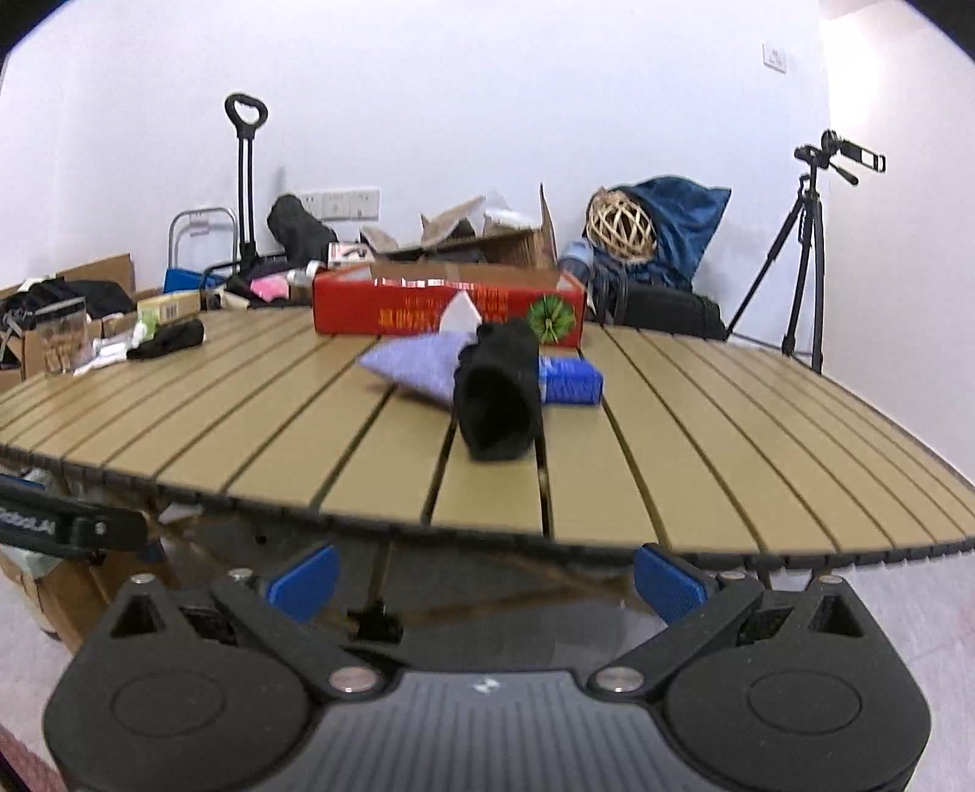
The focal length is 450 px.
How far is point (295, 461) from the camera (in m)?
0.255
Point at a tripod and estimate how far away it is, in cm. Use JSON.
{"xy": [805, 256], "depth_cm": 86.7}
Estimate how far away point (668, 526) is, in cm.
22.0
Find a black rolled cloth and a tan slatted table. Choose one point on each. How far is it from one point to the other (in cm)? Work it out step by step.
Black rolled cloth: pixel (500, 396), depth ≈ 26.2 cm
Tan slatted table: pixel (732, 439), depth ≈ 32.6 cm
Offset across the image ≈ 19.0 cm
Depth offset = 32.6 - 26.2 = 6.4 cm
Distance = sqrt(offset across the image^2 + depth offset^2) = sqrt(19.0^2 + 6.4^2) = 20.0 cm
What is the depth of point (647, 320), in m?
0.847
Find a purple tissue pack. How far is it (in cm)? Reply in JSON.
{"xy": [421, 366], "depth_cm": 33.8}
